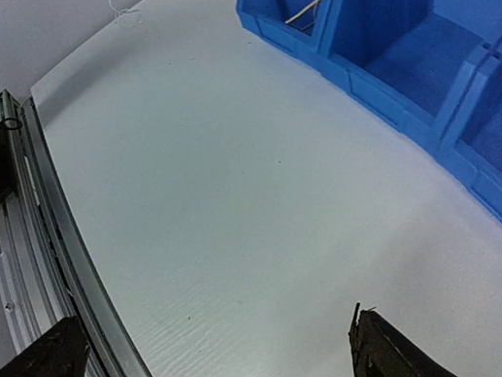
Moving straight along its axis, the tool tip reaches the level of the blue bin at [411, 32] after 34 cm.
The arm's lateral step to align the jaws with the blue bin at [411, 32] is 25 cm to the right.
The gripper's vertical error to the blue bin at [411, 32], expressed in its own frame, is 9 cm up.
